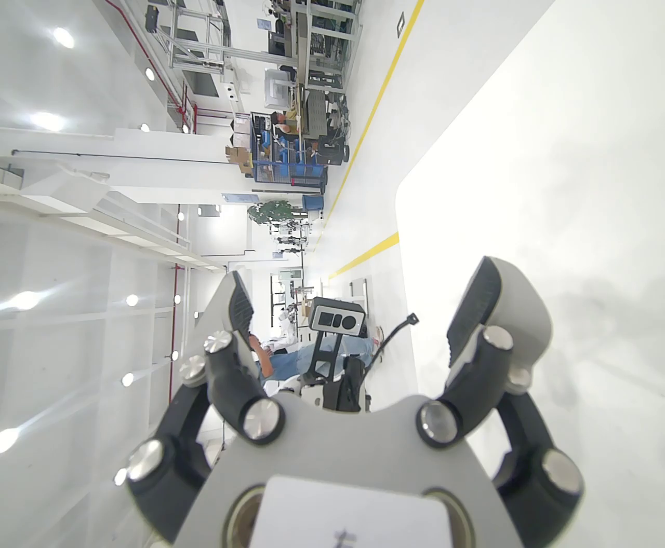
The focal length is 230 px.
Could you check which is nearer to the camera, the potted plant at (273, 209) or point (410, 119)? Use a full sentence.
Weighing the potted plant at (273, 209) against point (410, 119) for camera distance, the nearer is point (410, 119).
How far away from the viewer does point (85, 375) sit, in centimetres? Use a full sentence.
From where the picture was taken, point (85, 375) is about 359.9 centimetres away.
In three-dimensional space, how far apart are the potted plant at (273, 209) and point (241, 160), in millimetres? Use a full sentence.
The direct distance between the potted plant at (273, 209) and point (241, 160) works out to 1283 millimetres.
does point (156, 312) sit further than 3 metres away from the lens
Yes.
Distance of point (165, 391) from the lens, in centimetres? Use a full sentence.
Point (165, 391) has a depth from the camera of 537.6 centimetres.
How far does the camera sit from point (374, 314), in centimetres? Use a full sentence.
The camera is separated from point (374, 314) by 273.1 centimetres.
